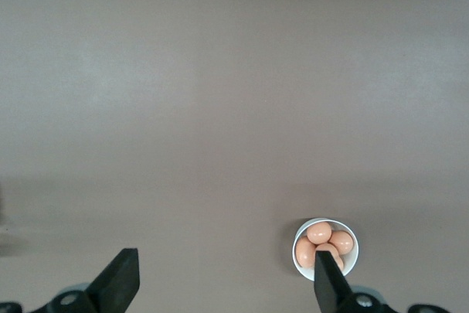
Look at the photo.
Where's the egg located at (318, 233) relative to the claw, left or right?
Answer:
right
Moving forward 100 millimetres along where it's aimed, does the hand stay short of the egg located at (318, 233)?
Answer:
yes
Tell me the sideways offset of the white bowl located at (349, 259) relative to the end effector.
Answer:
193 millimetres to the right
